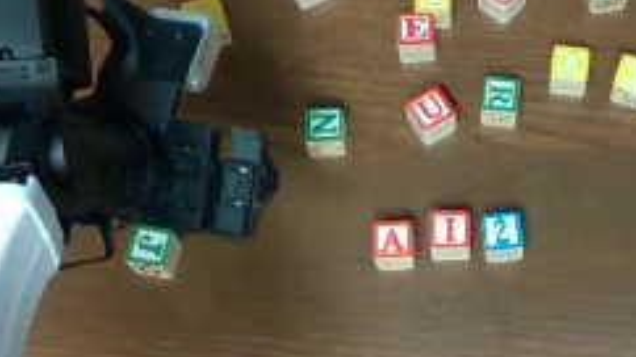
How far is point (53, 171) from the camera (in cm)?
55.4
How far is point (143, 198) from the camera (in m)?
0.694
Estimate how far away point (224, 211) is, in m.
0.723
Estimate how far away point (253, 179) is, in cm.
72.2
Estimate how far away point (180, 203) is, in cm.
70.8
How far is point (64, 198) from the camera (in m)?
0.566
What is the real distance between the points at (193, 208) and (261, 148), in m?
0.055
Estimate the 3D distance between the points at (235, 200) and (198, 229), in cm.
2.8
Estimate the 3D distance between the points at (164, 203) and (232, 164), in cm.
4.7
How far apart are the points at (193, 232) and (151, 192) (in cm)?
3.3
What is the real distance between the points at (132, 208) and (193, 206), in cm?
3.4
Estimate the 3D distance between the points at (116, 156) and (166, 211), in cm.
6.3
